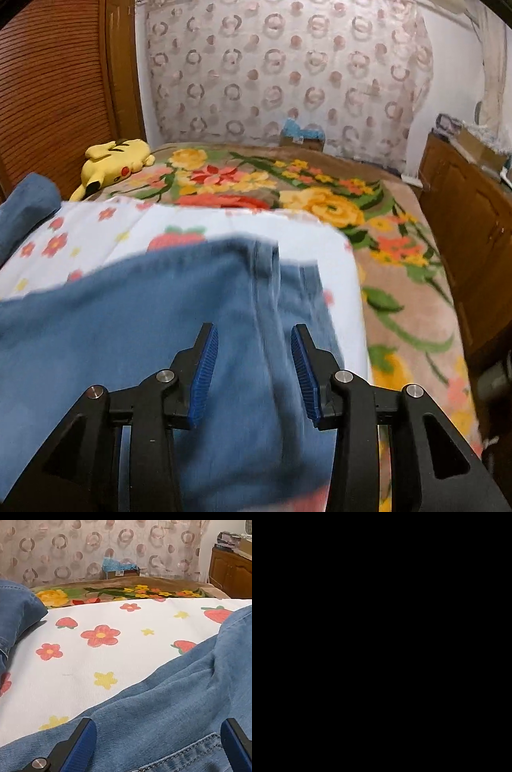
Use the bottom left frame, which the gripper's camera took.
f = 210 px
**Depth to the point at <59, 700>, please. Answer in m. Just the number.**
0.190

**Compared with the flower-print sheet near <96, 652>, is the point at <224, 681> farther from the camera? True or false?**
False.

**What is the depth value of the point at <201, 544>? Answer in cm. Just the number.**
188.0

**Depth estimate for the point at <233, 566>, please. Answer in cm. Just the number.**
168.0

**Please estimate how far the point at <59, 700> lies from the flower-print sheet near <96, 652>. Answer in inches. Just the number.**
3.2

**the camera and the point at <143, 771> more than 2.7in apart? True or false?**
True.

